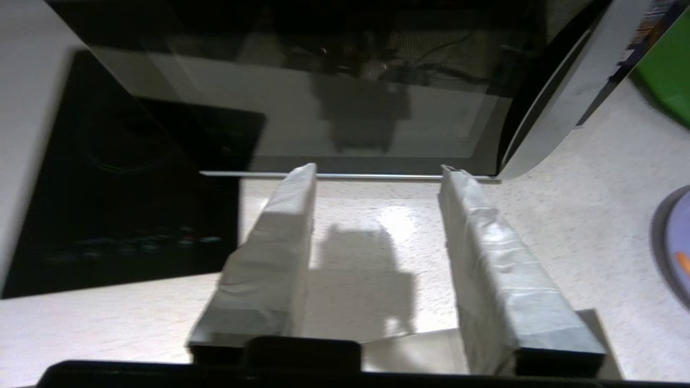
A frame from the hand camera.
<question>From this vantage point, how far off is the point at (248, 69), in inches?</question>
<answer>11.0</answer>
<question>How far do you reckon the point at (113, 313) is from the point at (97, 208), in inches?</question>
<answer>5.5</answer>
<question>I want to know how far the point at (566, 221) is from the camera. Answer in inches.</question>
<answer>16.0</answer>
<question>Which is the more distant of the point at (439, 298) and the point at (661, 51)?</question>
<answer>point at (661, 51)</answer>
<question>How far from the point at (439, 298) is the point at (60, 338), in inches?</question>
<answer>16.4</answer>
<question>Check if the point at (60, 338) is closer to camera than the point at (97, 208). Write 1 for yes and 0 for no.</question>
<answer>1</answer>
